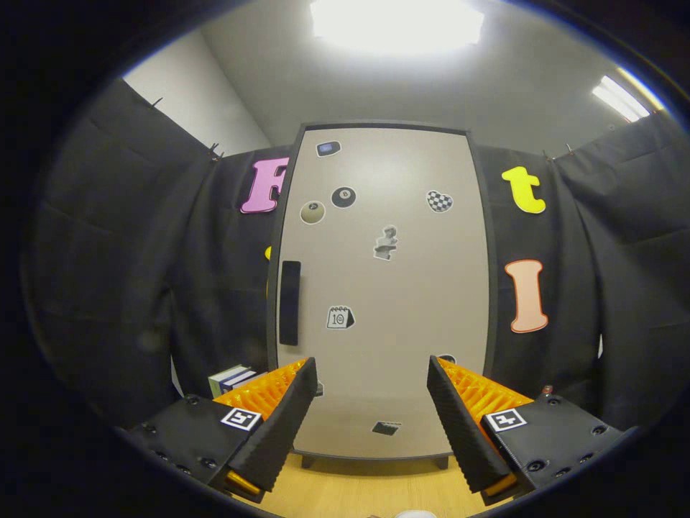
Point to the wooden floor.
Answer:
(359,489)

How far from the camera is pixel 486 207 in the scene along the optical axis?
0.35m

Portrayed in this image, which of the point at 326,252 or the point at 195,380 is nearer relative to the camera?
the point at 326,252

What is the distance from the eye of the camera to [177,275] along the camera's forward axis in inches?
33.88

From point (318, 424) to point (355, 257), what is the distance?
1.116ft

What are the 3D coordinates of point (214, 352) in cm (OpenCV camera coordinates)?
(-54.4, 41.8, 77.8)

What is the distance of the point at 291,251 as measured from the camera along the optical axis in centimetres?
36.5

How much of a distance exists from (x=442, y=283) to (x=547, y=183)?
2.913ft

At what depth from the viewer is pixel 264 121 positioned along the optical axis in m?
1.89

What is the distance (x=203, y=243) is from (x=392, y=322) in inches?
36.61

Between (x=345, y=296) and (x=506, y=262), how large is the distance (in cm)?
67.3

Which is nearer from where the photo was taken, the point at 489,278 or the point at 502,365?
the point at 489,278

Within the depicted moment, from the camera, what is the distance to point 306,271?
14.05 inches

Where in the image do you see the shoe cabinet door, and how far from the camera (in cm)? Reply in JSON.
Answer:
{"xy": [384, 288], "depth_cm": 34.3}

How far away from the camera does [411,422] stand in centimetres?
29.5

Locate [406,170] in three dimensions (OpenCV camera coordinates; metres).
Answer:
(0.103, -0.179, 0.378)

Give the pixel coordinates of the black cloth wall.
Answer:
[129,274]

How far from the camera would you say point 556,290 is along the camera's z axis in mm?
601

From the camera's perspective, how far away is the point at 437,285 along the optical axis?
0.34 metres
